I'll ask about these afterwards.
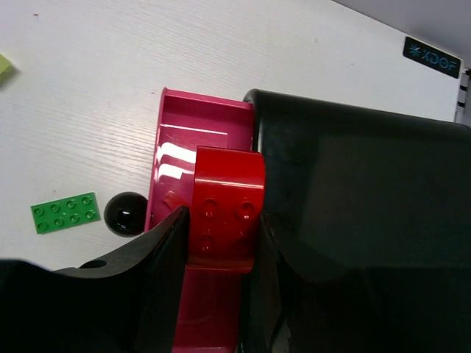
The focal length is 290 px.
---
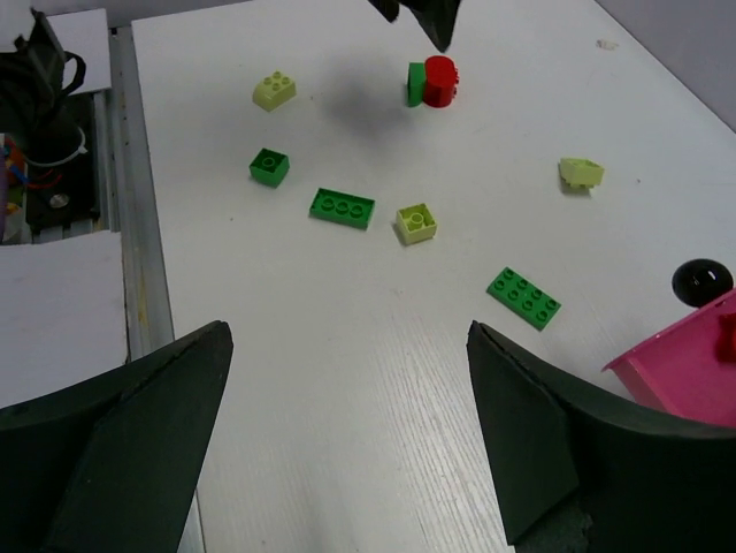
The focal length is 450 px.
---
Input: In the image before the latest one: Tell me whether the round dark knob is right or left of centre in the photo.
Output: left
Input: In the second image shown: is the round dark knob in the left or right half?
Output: right
